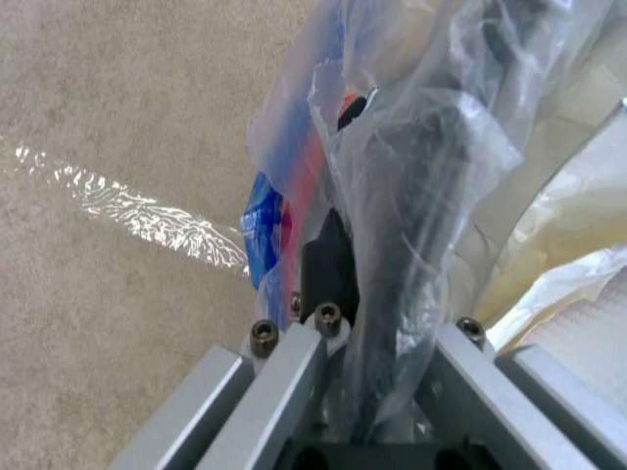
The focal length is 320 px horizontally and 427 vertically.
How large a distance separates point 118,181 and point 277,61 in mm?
252

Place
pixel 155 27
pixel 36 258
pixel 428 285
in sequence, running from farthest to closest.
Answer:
pixel 155 27, pixel 36 258, pixel 428 285

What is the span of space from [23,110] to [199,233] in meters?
0.24

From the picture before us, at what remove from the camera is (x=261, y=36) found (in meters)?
0.47

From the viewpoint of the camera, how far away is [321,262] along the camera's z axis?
0.386 ft

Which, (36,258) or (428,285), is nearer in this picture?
(428,285)

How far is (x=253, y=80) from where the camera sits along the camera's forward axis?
0.46 meters

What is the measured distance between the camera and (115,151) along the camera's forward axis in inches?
16.06

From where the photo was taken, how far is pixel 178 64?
0.44 metres

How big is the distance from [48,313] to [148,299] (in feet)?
0.36

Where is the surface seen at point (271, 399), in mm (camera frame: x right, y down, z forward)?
(-9, 28, 72)

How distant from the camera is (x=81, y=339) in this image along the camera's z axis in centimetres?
37.5

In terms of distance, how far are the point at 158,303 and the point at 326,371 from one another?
0.36 metres

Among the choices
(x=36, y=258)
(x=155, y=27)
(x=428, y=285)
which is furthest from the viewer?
(x=155, y=27)

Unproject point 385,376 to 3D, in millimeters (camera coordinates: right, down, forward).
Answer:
(19, 28, 84)

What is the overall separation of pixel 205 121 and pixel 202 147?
29 mm

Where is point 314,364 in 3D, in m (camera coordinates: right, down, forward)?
(0.000, 0.026, 0.086)

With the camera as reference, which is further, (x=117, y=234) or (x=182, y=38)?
(x=182, y=38)

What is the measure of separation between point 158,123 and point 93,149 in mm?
81

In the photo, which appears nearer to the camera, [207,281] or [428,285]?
[428,285]

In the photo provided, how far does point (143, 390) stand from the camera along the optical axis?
15.11 inches

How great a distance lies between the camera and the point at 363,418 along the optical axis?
8.7cm

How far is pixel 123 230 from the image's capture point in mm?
399
